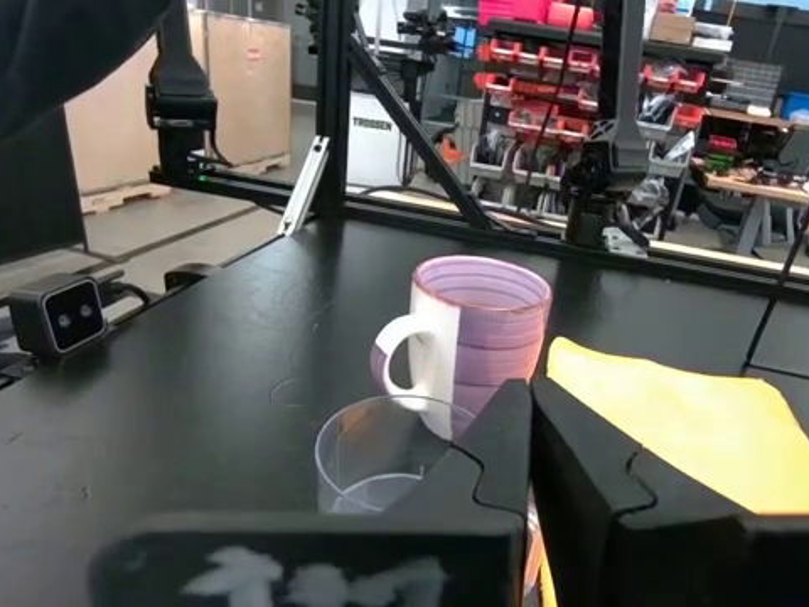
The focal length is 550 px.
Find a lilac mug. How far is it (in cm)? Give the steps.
Pixel: (472, 326)
Edge pixels: (400, 317), (540, 349)
Apparent size = √((540 − 400)² + (349 − 317)²) = 144 px
Actual size ≈ 8.7 cm
Depth = focal length × actual size / apparent size = 550 × 8.7 / 144 = 33.2 cm
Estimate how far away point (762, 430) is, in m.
0.400
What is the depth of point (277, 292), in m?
0.515
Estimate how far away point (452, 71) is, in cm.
349.3
